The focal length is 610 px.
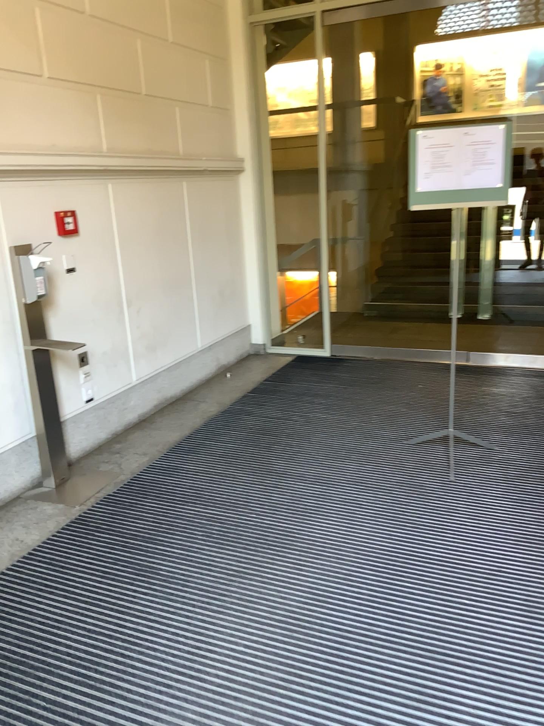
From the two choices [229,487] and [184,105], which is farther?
[184,105]

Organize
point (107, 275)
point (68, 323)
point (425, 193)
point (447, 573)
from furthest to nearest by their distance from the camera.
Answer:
point (107, 275) → point (68, 323) → point (425, 193) → point (447, 573)

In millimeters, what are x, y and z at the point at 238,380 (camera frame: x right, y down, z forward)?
(-268, 204, 4949)

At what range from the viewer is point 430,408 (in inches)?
167

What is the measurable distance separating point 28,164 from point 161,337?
1.63 m

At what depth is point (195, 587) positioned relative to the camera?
2.47m

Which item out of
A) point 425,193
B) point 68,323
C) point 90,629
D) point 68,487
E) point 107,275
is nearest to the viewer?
point 90,629

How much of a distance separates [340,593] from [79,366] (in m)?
2.13

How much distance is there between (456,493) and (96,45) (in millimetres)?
3306

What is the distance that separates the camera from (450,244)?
3.25 meters

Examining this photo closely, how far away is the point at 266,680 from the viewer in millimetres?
1991

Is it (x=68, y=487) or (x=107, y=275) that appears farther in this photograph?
(x=107, y=275)

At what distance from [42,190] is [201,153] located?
1.77 meters

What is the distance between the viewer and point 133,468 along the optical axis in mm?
3566

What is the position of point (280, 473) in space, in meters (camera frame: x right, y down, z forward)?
(0.05, 0.67, 3.41)

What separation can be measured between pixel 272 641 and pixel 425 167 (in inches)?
92.0

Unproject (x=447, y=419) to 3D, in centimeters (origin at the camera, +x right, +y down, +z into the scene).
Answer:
(99, 36, 338)

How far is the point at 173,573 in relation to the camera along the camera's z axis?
2568mm

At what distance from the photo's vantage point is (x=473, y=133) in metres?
3.01

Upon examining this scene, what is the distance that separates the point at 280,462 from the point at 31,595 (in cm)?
154

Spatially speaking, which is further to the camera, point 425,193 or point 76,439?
point 76,439

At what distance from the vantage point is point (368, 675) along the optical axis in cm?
199

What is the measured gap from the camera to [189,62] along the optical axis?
4629 millimetres
